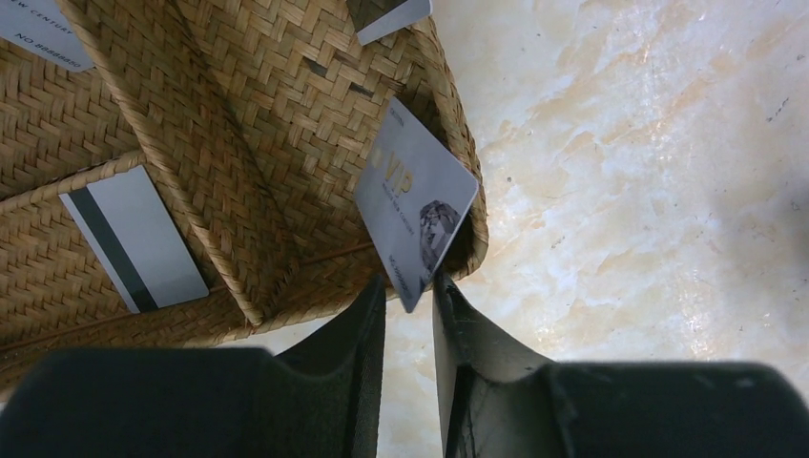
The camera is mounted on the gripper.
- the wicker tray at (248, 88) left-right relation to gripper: left
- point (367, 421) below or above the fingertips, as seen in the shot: below
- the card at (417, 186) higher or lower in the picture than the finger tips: higher
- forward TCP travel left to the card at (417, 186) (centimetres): 2.2
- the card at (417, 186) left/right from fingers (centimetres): 0.2 right
